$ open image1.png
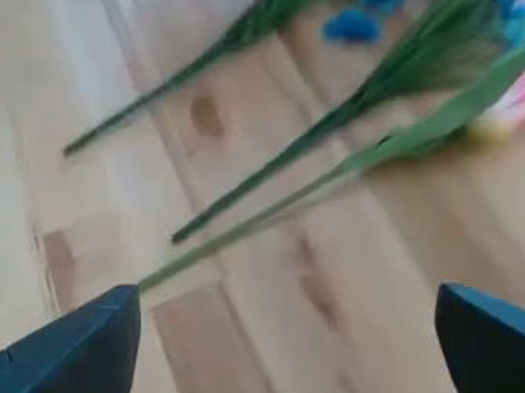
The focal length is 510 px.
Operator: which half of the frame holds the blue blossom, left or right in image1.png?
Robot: Right
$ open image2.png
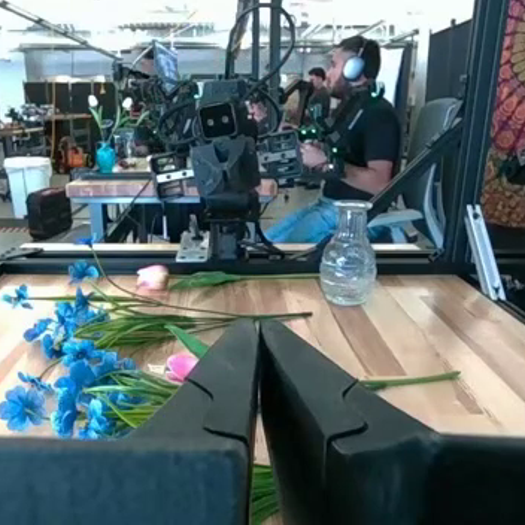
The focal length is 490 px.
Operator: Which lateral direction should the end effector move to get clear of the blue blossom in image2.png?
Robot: Right
